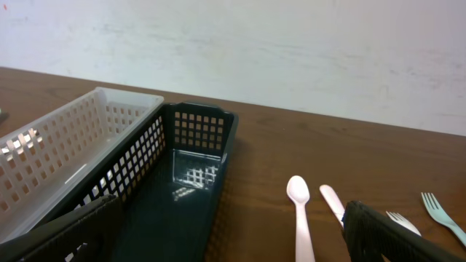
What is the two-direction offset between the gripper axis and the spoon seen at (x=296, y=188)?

Go 9.7 cm right and 15.5 cm down.

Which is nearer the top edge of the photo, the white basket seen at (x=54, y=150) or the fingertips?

The white basket seen at (x=54, y=150) is closer to the top edge than the fingertips.

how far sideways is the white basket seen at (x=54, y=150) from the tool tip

My estimate is 23.9 cm left.

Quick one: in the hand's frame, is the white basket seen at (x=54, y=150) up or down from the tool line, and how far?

Go 8.4 cm down.

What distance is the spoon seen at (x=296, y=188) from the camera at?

That's 35.3 cm.

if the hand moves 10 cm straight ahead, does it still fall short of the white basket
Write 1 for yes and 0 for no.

1

